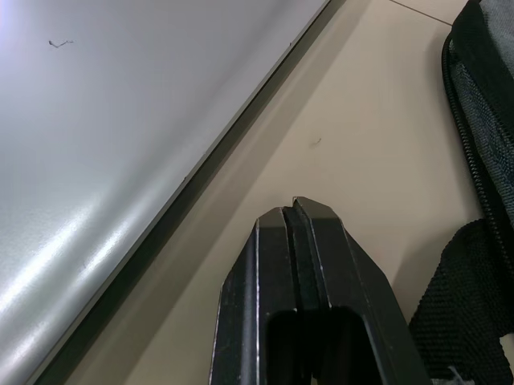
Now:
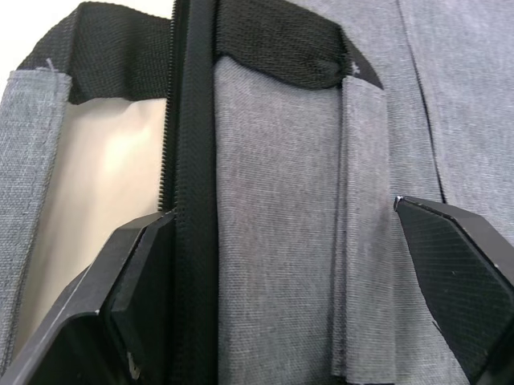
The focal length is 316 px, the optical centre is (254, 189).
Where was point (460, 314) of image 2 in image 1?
on the gripper
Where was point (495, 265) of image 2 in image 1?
on the gripper
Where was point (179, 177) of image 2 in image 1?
moved
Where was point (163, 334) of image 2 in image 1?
on the gripper
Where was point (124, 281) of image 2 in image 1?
on the gripper
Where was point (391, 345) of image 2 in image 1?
out of view
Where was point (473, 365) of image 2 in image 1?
on the gripper
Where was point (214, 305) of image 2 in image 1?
moved
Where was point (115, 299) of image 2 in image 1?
on the gripper
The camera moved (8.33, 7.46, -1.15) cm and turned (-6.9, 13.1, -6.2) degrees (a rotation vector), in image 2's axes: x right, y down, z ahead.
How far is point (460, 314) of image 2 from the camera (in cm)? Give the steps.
Same point in image 1: it moves with the camera, so can't triangulate
Depth ≈ 6.9 cm
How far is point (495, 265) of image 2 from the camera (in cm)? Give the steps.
Same point in image 1: it moves with the camera, so can't triangulate
Depth ≈ 5.9 cm
